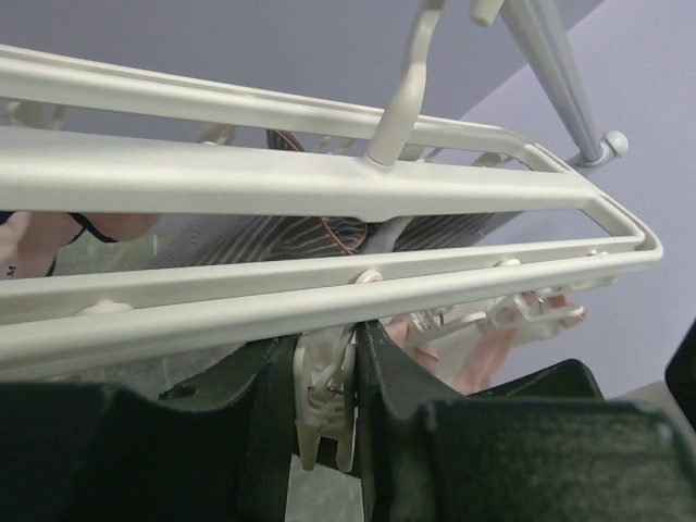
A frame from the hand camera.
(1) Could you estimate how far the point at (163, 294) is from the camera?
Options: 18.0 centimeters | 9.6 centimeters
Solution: 9.6 centimeters
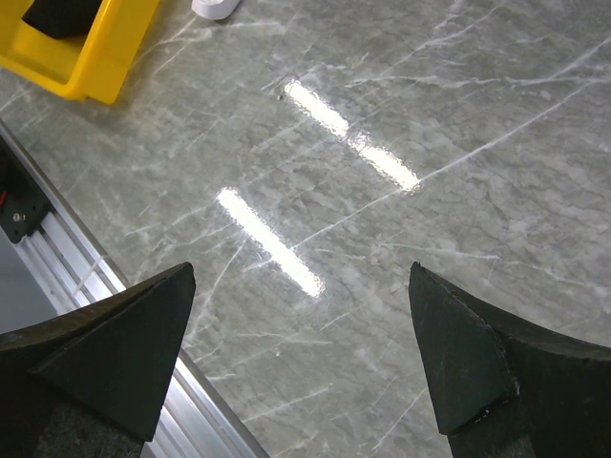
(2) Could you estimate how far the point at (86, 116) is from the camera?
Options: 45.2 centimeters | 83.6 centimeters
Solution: 45.2 centimeters
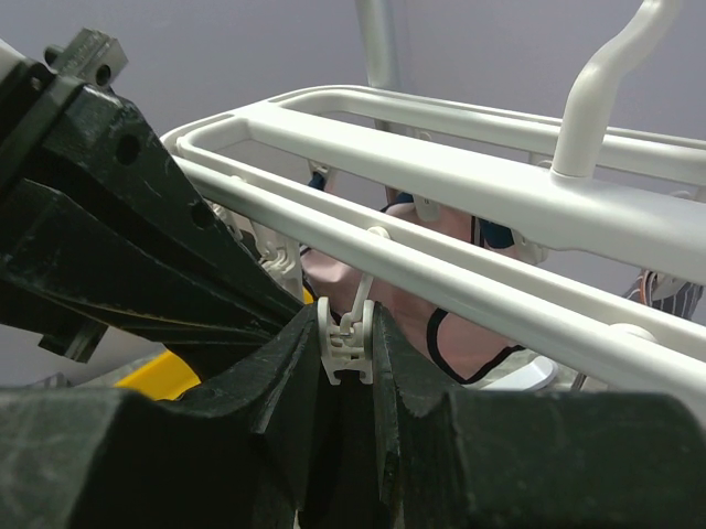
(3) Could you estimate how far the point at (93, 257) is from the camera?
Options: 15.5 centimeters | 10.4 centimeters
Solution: 10.4 centimeters
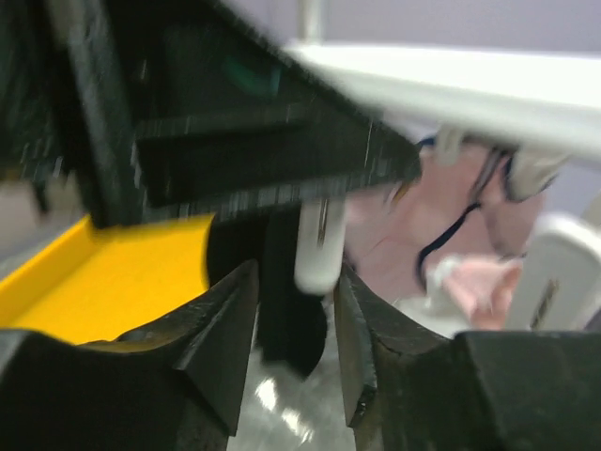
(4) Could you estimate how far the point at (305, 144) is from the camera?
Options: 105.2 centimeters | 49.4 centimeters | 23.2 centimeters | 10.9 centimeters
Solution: 10.9 centimeters
